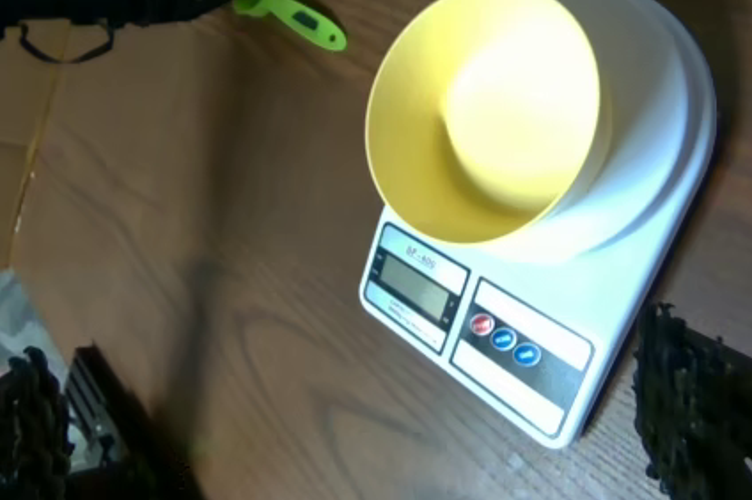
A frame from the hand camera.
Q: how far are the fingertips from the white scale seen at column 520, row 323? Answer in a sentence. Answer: From the end effector fingertips to the white scale it is 8.9 inches.
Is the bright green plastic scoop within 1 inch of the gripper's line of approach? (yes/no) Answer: No
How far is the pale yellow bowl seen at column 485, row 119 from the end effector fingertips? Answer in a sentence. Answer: Right now, the pale yellow bowl is 9.0 inches from the gripper tips.
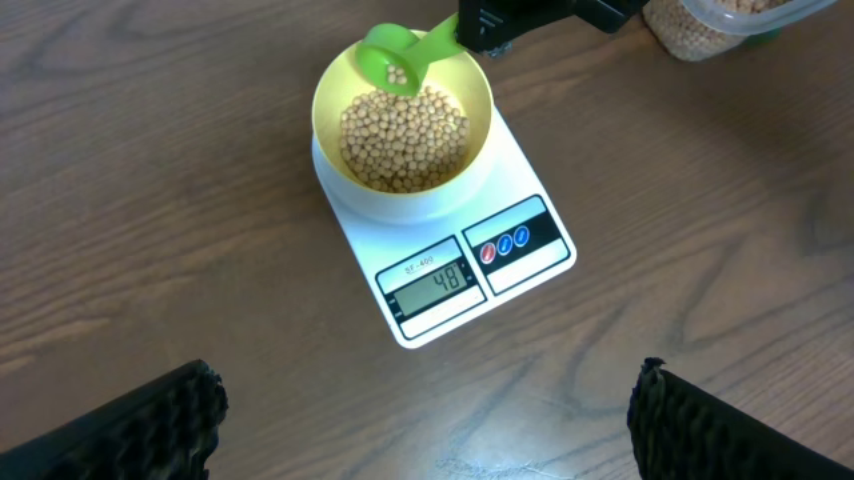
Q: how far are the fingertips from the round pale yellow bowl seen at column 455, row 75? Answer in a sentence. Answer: From the end effector fingertips to the round pale yellow bowl it is 10.4 inches.
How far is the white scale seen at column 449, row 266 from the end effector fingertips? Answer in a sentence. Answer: Right now, the white scale is 9.0 inches from the gripper tips.
